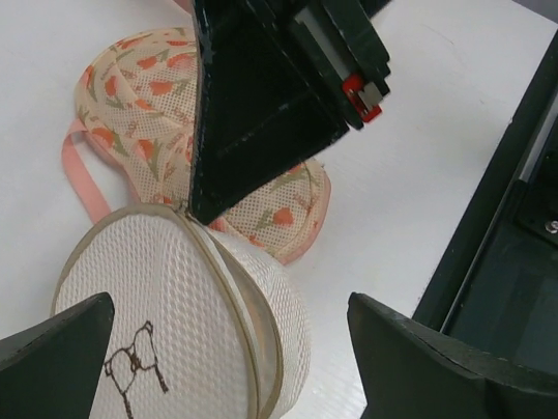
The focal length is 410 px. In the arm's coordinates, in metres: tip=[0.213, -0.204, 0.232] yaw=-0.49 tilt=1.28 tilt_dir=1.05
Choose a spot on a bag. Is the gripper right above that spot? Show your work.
Bag: at (231, 311)
Going straight down, the gripper lands at: (221, 325)
Gap right in the picture ~ 0.004 m
Gap up in the picture ~ 0.005 m
Picture right, in the arm's axes = (cos(yaw), sin(yaw)) = (cos(-0.49), sin(-0.49)) = (0.882, -0.471)
Picture up, in the arm's axes = (-sin(yaw), cos(yaw)) = (0.471, 0.882)
Move = gap right * picture right + gap up * picture up = 0.004 * (0.882, -0.471) + 0.005 * (0.471, 0.882) = (0.006, 0.003) m
Target = tip + move = (0.213, -0.204) + (0.006, 0.003) = (0.219, -0.201) m
Length of the move = sqrt(0.006**2 + 0.003**2) = 0.007 m
Lined up (within 0.02 m)? 0.007 < 0.02, so yes
